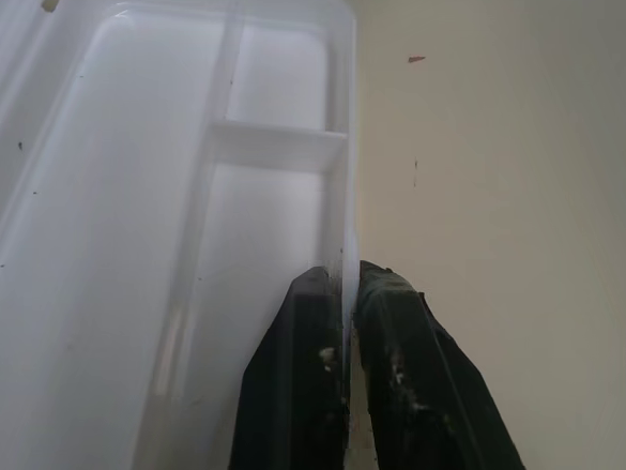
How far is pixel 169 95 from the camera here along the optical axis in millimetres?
130

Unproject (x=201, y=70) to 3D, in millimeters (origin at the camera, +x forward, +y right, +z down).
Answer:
(136, -36, -53)

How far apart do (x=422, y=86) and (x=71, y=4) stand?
10.8 cm

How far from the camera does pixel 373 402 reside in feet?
0.24

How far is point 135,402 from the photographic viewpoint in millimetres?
89

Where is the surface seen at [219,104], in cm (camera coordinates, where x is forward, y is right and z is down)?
(13.0, -2.9, -4.0)

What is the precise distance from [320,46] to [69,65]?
0.08 meters

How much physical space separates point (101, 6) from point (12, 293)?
0.311 ft

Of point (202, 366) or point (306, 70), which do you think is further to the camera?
point (306, 70)

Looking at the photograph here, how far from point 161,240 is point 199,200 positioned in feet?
0.05

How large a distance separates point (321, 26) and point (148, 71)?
6.1 centimetres

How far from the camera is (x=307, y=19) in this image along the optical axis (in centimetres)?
14.7

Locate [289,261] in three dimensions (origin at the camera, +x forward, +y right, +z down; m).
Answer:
(0.110, -0.006, 0.007)

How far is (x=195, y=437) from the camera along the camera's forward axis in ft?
0.28

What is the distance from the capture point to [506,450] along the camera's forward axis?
0.189 feet

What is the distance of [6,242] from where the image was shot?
102mm

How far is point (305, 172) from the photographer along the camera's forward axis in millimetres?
123

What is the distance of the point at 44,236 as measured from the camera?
0.10 meters

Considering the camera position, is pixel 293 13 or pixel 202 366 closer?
pixel 202 366

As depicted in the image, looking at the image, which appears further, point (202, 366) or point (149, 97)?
point (149, 97)

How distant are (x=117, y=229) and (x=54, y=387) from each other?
3.9 cm
